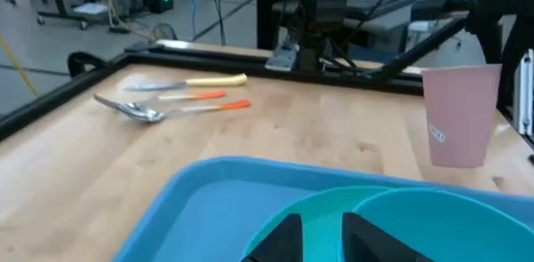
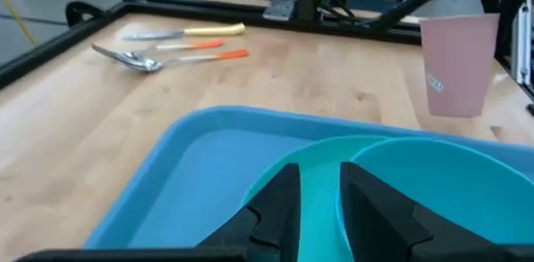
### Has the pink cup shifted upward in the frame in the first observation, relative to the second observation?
No

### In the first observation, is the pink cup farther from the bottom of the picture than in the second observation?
No

